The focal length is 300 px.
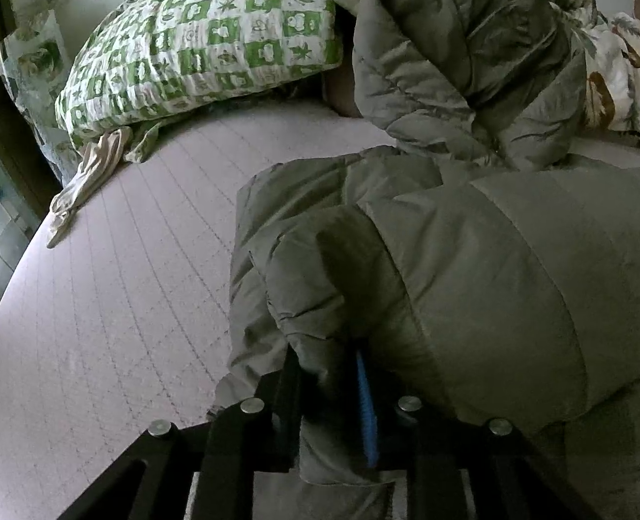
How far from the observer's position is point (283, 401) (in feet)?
0.262

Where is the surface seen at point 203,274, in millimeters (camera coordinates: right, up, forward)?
(-96, -12, 237)

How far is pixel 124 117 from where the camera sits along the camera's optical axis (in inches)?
14.12

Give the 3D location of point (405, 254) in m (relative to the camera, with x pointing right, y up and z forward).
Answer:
(0.039, 0.003, 0.135)

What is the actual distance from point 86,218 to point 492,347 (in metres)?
0.466

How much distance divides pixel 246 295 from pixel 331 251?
0.057m

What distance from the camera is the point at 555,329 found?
0.105 m

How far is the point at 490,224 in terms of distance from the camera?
142mm

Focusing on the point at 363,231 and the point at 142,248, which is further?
the point at 142,248

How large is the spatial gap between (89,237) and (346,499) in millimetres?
387

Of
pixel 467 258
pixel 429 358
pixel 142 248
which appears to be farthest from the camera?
pixel 142 248

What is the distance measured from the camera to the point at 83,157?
389 mm

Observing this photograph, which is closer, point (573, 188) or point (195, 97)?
point (573, 188)

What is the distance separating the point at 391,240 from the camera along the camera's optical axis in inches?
5.51

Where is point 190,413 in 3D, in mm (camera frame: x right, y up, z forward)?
(-83, -97, 161)

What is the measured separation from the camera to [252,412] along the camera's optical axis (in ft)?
0.238

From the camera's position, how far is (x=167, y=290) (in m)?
0.231

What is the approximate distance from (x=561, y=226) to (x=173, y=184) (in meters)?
0.386

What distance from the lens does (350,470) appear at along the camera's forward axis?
0.086 metres

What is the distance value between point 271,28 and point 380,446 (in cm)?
39.2

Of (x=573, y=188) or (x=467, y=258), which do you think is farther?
(x=573, y=188)

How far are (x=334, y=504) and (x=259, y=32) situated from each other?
0.425 m

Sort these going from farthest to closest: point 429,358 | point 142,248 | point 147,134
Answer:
1. point 147,134
2. point 142,248
3. point 429,358
